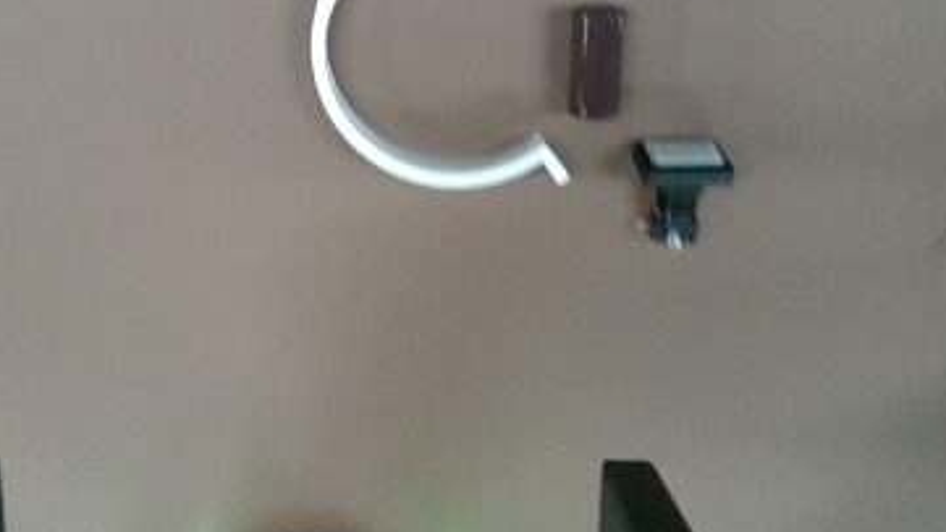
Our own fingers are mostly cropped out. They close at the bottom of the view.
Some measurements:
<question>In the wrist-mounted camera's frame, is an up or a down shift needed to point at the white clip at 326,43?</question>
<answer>up</answer>
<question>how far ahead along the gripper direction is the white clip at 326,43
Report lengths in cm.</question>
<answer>42.2</answer>
